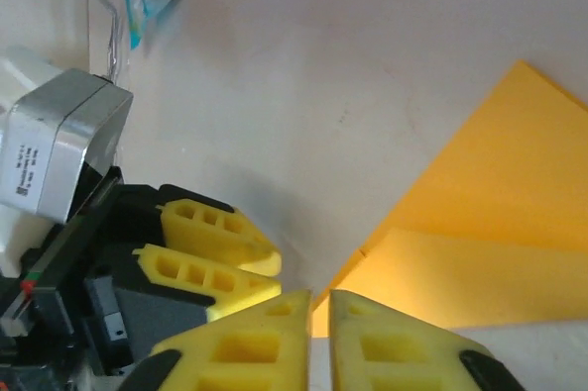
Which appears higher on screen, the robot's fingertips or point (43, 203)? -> point (43, 203)
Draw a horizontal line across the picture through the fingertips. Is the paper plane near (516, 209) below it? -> no
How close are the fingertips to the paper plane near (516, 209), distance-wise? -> roughly 79 mm
